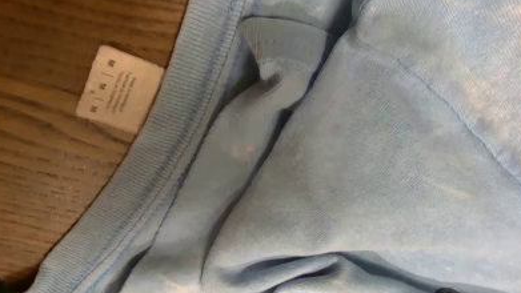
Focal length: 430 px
In the robot's view, is the white label at (x=123, y=83) narrower than 0.036 metres? Write 1 for yes and 0 for no. 1
In this photo, with respect to the white label at (x=123, y=83), does the cloth at (x=387, y=155) appear left or right? Right.
The white label at (x=123, y=83) is the goal: which vertical direction on screen gets the cloth at (x=387, y=155) there? Up.
